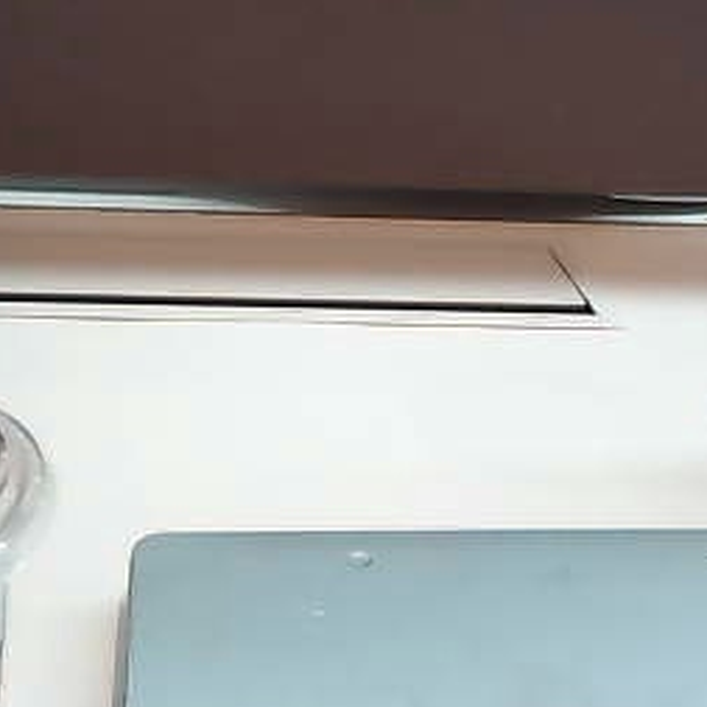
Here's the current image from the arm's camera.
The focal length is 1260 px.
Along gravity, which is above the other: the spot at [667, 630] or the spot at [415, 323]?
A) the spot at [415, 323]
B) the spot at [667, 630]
B)
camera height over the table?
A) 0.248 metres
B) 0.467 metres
A)
